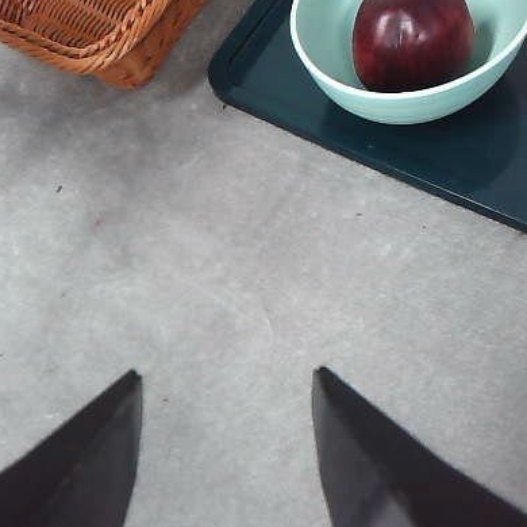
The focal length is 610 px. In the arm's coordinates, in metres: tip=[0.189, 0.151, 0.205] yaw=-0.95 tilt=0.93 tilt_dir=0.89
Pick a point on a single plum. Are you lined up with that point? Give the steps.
Single plum: pixel (412, 31)
Where the gripper would land, going straight down: (362, 499)
Gap right in the picture ≈ 0.056 m
Gap up in the picture ≈ 0.207 m
Picture right, in the arm's axes = (cos(yaw), sin(yaw)) = (cos(-0.95), sin(-0.95)) = (0.582, -0.813)
Picture up, in the arm's axes = (-sin(yaw), cos(yaw)) = (0.813, 0.582)
Move = gap right · picture right + gap up · picture up = 0.056 · (0.582, -0.813) + 0.207 · (0.813, 0.582) = (0.201, 0.075) m
New position = tip + move = (0.189, 0.151) + (0.201, 0.075) = (0.390, 0.226) m
Length of the move = √(0.201² + 0.075²) = 0.215 m
Lined up (within 0.02 m)? 0.215 ≥ 0.02, so no
